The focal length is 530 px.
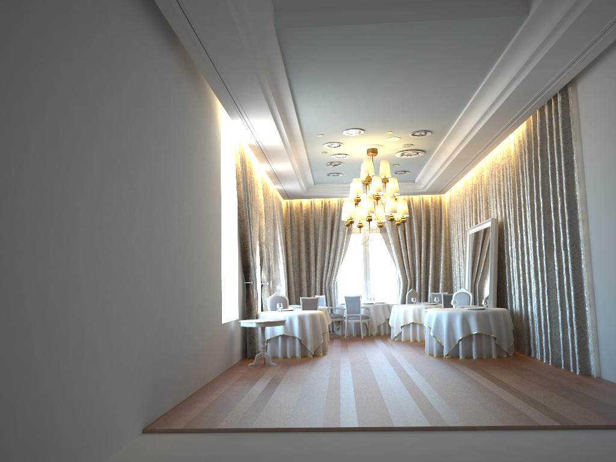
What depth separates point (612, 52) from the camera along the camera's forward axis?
665 centimetres

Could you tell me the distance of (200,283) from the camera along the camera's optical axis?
730cm

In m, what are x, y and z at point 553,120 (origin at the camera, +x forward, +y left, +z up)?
(8.18, -3.77, 1.69)

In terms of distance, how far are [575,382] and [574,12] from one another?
4498 millimetres

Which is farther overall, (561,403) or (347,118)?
(347,118)

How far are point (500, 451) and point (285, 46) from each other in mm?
5085

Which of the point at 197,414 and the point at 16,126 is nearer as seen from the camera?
the point at 16,126

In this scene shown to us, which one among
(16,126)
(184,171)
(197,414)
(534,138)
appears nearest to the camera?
(16,126)

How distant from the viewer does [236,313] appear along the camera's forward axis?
992cm

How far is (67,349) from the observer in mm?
3717

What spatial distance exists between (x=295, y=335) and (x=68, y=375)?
21.7ft

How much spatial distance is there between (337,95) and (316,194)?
745cm

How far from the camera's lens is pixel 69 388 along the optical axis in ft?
12.2

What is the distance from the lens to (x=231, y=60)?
647 cm

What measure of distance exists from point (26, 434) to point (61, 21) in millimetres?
2751

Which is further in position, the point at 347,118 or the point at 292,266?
the point at 292,266

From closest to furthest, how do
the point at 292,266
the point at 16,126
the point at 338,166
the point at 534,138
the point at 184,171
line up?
1. the point at 16,126
2. the point at 184,171
3. the point at 534,138
4. the point at 338,166
5. the point at 292,266

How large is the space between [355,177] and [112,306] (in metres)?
10.8

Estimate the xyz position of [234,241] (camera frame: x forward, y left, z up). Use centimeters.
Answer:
(1006, 138, -20)

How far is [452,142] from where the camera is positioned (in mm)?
11120

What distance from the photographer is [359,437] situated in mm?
4750

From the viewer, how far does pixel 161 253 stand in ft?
18.8

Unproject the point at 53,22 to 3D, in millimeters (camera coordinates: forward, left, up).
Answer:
(3657, 1746, 1429)
